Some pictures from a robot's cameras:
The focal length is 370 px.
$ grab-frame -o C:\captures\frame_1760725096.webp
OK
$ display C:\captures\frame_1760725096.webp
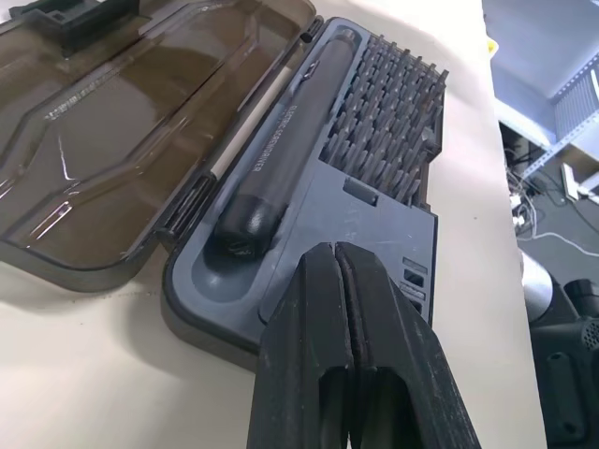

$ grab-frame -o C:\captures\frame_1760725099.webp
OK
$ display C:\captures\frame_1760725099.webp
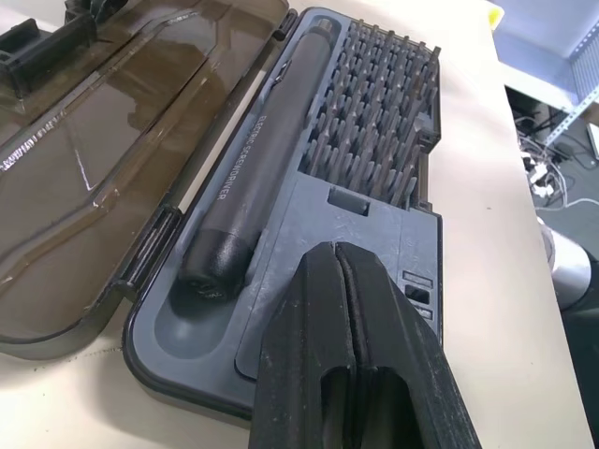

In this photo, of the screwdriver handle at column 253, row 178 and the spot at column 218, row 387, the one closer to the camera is the spot at column 218, row 387.
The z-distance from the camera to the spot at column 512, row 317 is 12.4 cm.
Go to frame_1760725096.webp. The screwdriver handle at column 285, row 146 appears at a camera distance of 12.6 cm.
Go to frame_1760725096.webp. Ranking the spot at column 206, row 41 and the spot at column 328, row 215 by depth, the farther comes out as the spot at column 206, row 41.
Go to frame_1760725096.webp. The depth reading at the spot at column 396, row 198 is 14.1 cm.
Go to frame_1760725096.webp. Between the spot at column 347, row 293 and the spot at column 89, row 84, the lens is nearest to the spot at column 347, row 293.
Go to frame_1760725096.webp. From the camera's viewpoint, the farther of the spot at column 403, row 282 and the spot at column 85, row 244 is the spot at column 403, row 282.
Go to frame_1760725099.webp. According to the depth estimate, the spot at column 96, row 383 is 8.3 cm from the camera.
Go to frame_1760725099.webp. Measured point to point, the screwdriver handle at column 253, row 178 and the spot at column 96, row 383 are 6.6 cm apart.
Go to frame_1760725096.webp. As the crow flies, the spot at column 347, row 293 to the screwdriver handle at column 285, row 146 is 7.1 cm.
